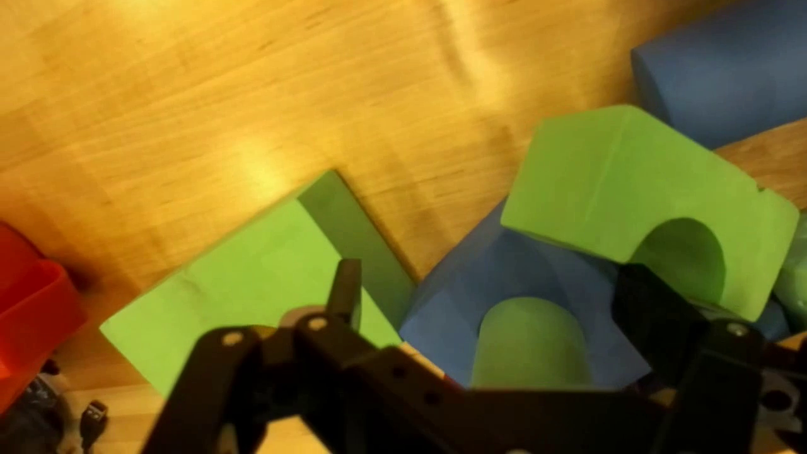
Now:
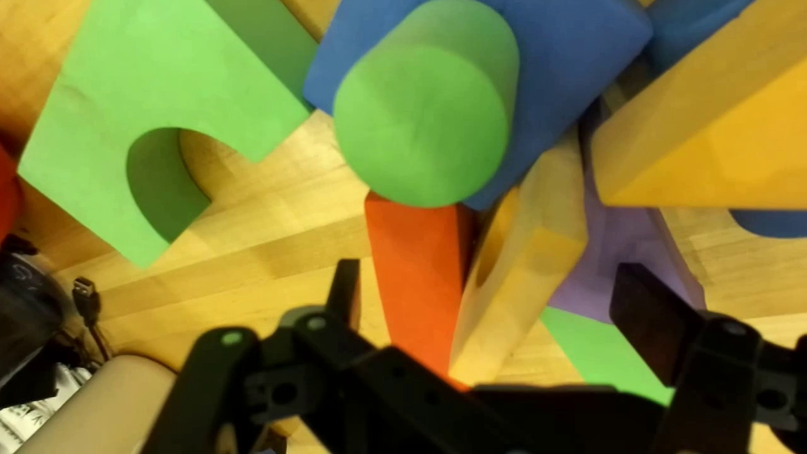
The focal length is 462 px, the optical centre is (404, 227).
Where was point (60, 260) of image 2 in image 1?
[79, 382]
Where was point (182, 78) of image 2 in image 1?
[297, 297]
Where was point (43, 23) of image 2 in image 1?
[157, 205]
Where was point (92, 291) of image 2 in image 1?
[103, 416]
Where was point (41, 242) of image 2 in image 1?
[65, 363]
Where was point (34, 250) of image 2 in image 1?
[56, 370]
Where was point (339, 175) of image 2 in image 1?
hidden
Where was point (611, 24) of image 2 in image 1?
hidden
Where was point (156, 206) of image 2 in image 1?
hidden
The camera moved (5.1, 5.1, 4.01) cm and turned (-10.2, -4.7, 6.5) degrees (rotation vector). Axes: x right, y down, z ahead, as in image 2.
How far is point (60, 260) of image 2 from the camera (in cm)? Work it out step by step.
Same point in image 1: (79, 382)
Lens distortion: small
Without the rotation = (79, 382) rotated by (10.2, 4.7, -6.5) degrees = (159, 320)
Parallax in x = 159 - 60 = 99 px
Pixels from centre = 159 - 404 = -245 px
Depth = (focal length * move right - pixels from centre * move ahead) / parallax = (462 * 5.1 - (-245) * 4.01) / 99 = (2356.2 - (-982.45)) / 99 = 3338.65 / 99 = 33.7 cm
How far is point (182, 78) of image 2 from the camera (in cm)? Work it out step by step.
Same point in image 1: (297, 297)
Lens distortion: small
Without the rotation = (297, 297) rotated by (10.2, 4.7, -6.5) degrees = (341, 223)
Parallax in x = 341 - 182 = 159 px
Pixels from centre = 341 - 404 = -63 px
Depth = (focal length * move right - pixels from centre * move ahead) / parallax = (462 * 5.1 - (-63) * 4.01) / 159 = (2356.2 - (-252.63)) / 159 = 2608.83 / 159 = 16.4 cm
